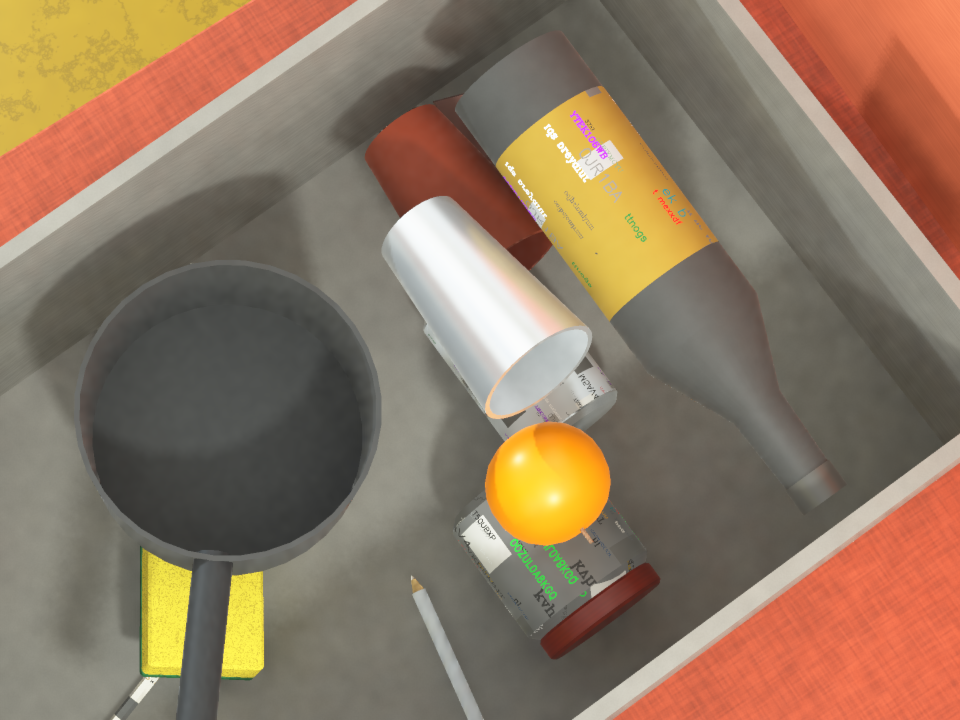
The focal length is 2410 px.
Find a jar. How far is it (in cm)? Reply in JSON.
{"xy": [559, 575], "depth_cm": 141.0}
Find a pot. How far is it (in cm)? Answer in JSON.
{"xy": [226, 432], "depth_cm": 142.4}
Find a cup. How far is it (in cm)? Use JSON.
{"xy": [484, 307], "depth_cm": 131.6}
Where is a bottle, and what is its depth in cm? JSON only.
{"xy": [640, 249], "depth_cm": 132.0}
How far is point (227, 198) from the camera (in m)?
1.470
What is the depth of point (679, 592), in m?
1.495
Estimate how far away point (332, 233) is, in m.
1.541
